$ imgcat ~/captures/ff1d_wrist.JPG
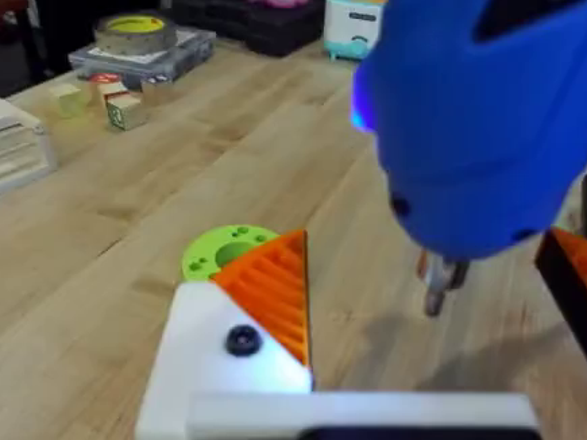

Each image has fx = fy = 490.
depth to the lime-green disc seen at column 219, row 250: 16 inches
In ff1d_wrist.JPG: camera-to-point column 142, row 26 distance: 29 inches
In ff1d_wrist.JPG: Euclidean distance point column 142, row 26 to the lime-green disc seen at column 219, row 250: 19 inches
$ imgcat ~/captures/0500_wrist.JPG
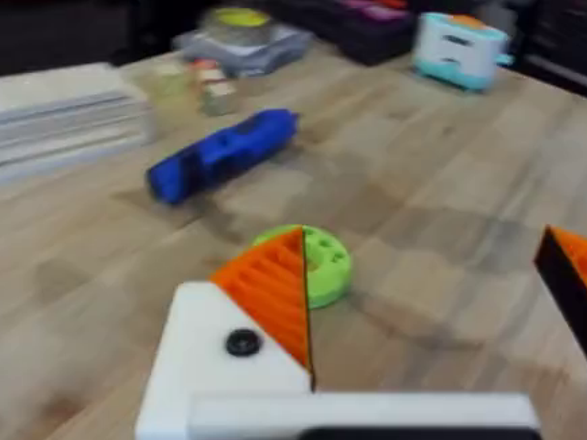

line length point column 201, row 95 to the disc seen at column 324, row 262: 13 inches
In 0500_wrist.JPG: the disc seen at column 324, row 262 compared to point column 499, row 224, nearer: the disc seen at column 324, row 262
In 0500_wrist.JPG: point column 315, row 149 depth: 24 inches
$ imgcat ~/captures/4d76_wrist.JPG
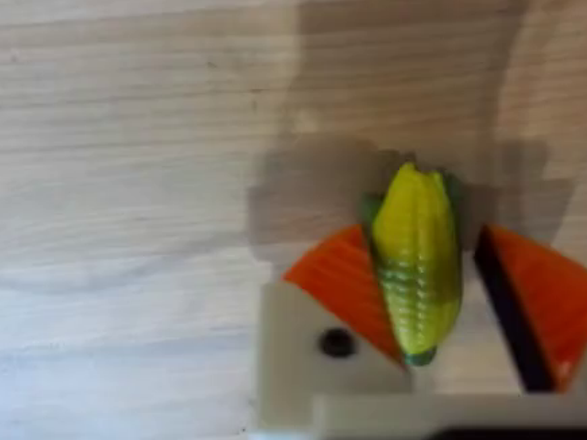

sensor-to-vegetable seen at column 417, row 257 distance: 7 inches
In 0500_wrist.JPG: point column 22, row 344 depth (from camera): 14 inches
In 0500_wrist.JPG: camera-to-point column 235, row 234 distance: 18 inches
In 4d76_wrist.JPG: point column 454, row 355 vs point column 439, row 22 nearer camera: point column 439, row 22
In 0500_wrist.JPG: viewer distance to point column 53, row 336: 14 inches
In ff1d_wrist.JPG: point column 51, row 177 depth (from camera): 20 inches
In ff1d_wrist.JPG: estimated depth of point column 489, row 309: 15 inches
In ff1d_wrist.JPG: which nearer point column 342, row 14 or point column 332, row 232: point column 332, row 232
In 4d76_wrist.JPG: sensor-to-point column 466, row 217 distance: 8 inches
